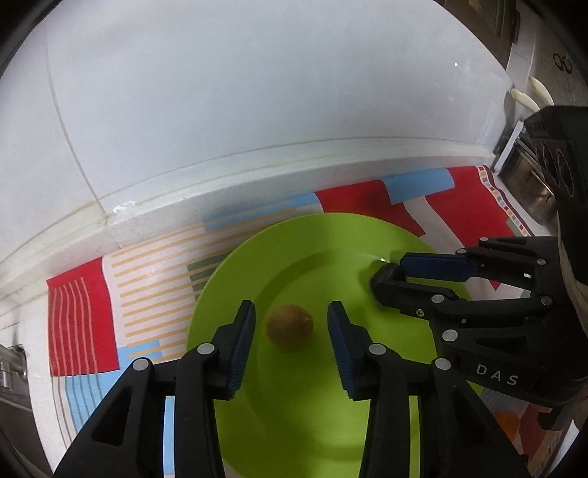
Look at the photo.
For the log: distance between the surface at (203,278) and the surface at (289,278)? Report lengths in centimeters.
About 6.6 centimeters.
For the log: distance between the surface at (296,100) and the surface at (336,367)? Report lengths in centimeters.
About 19.5 centimeters.
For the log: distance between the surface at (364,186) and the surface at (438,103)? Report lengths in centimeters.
About 16.1 centimeters.
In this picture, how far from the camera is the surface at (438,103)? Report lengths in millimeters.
The surface at (438,103) sits about 194 millimeters away.
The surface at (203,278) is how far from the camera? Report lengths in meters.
0.164 meters.
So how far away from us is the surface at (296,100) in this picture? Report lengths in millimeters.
Roughly 148 millimeters from the viewpoint.
